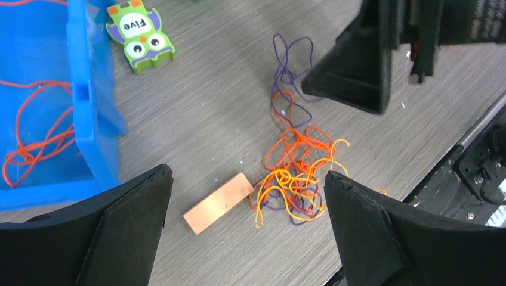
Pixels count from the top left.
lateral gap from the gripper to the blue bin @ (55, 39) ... left 0.197 metres
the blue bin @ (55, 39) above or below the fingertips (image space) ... above
